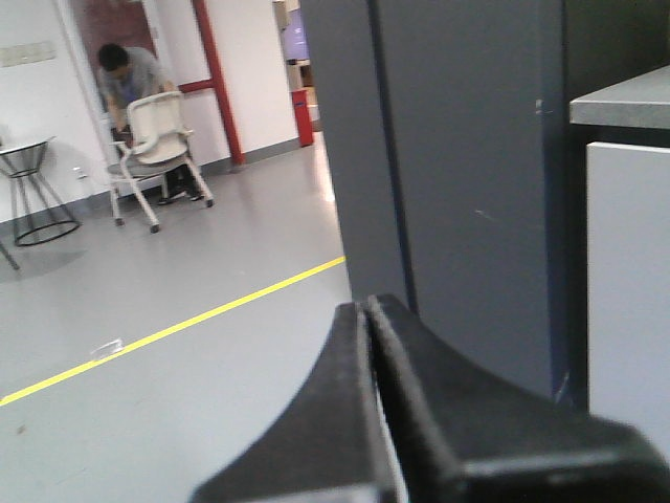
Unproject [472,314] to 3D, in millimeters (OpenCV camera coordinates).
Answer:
(368, 206, 1254)

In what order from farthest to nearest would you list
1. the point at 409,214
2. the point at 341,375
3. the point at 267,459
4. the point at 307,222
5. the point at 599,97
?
the point at 307,222
the point at 409,214
the point at 599,97
the point at 341,375
the point at 267,459

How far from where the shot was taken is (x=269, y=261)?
247.1cm

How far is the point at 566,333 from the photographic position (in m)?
1.022

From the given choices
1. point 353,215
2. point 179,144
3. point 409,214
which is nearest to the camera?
point 409,214

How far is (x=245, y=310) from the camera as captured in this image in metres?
2.037

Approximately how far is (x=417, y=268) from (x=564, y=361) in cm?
45.4

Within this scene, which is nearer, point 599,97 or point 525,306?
point 599,97

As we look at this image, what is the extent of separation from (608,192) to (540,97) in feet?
0.651

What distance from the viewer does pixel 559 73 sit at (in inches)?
35.19

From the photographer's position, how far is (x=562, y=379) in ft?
3.504

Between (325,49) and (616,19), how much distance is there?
0.745 meters

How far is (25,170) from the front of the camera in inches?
143.03

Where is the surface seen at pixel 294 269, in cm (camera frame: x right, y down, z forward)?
(-11.9, 18.0, 232.7)

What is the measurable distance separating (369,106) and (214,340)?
3.375 feet

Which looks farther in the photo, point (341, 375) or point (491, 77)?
point (491, 77)

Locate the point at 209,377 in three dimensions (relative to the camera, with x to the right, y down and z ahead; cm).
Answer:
(-35.7, 47.4, 166.5)

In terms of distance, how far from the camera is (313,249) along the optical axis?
250.2 cm

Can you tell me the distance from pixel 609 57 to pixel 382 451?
3.582ft

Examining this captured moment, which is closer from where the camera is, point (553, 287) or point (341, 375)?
point (341, 375)

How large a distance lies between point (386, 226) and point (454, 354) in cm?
139.9

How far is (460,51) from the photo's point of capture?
1020mm

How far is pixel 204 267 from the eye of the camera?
2.549 metres
